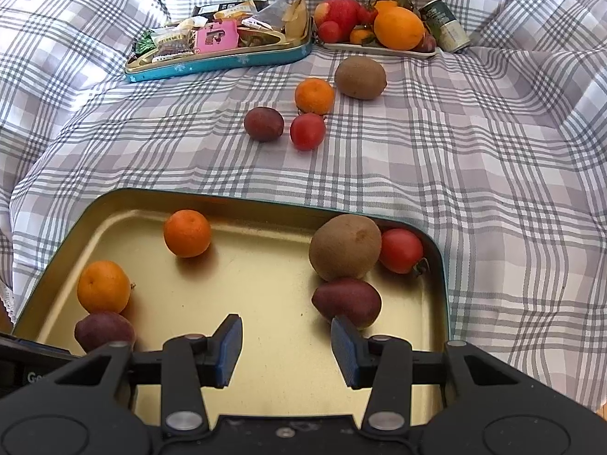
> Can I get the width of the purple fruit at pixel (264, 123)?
4.0cm
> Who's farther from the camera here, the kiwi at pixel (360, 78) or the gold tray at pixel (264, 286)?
The kiwi
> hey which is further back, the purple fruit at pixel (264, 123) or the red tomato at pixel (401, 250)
The purple fruit
